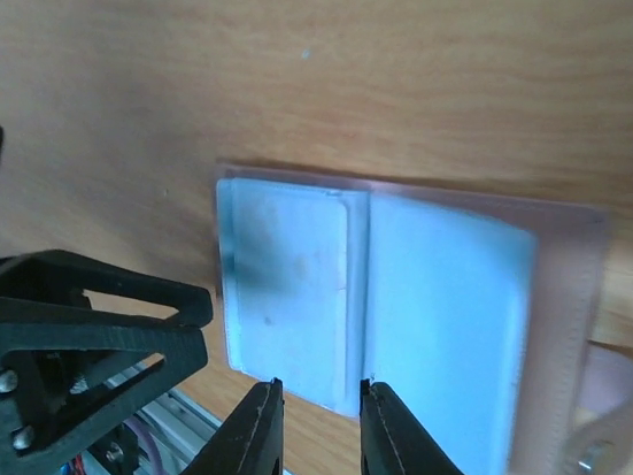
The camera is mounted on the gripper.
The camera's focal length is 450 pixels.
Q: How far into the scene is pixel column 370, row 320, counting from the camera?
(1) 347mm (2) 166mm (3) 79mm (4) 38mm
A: (2) 166mm
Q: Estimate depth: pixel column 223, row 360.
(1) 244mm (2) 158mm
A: (1) 244mm
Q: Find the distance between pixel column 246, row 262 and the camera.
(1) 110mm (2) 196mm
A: (2) 196mm
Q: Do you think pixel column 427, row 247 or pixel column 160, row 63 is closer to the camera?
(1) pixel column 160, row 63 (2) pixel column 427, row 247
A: (2) pixel column 427, row 247
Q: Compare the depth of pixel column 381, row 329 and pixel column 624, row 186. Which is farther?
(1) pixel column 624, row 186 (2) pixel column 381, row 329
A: (2) pixel column 381, row 329
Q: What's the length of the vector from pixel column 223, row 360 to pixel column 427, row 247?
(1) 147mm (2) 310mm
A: (1) 147mm
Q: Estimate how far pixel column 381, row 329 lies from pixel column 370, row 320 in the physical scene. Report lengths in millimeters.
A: 6mm
